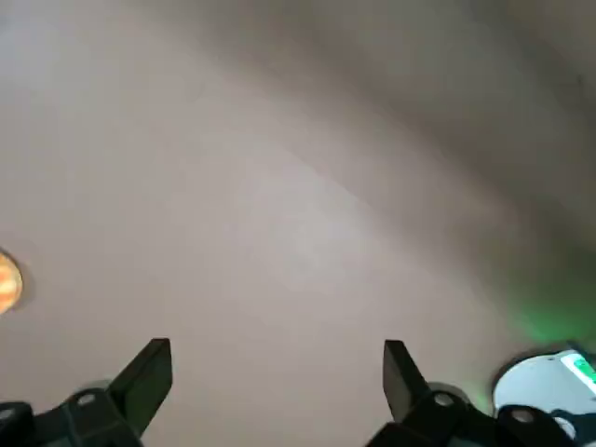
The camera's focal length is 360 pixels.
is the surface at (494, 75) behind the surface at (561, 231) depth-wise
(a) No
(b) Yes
(a) No
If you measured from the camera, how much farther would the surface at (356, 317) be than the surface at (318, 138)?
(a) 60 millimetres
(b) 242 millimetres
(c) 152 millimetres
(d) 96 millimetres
(d) 96 millimetres
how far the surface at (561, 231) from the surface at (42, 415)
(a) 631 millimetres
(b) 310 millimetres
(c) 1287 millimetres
(a) 631 millimetres
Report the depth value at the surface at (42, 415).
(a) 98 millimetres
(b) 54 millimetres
(a) 98 millimetres
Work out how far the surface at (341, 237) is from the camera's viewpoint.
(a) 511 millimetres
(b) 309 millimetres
(a) 511 millimetres
